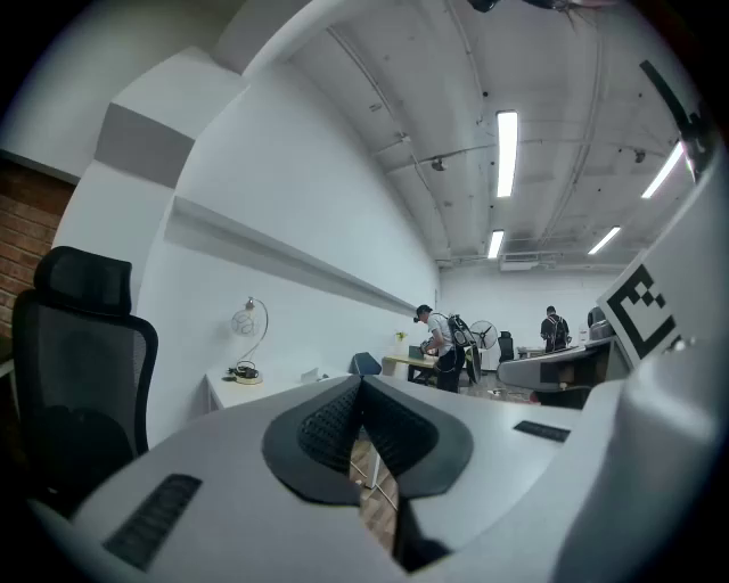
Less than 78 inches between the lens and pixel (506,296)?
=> No
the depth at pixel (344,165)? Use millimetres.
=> Roughly 1284 millimetres.
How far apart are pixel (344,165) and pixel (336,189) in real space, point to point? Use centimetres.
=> Close to 33.2 centimetres.
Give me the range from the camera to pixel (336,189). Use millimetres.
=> Pixel (336,189) sits about 1186 millimetres away.
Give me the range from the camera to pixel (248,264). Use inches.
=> Maybe 31.8 inches.
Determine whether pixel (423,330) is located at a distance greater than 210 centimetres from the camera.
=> Yes
